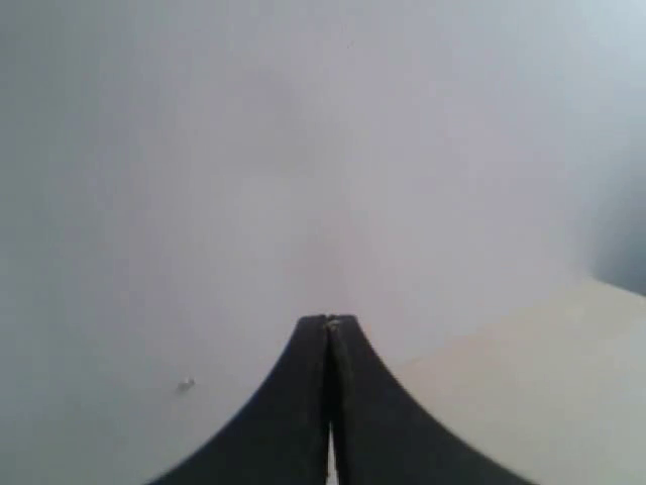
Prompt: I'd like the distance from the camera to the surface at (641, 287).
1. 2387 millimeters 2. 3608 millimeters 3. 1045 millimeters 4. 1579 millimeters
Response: 3. 1045 millimeters

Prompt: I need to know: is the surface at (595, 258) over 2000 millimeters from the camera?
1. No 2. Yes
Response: 1. No

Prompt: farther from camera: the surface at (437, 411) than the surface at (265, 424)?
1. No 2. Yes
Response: 2. Yes

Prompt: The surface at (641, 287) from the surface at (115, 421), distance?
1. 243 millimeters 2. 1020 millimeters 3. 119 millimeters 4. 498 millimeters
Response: 2. 1020 millimeters

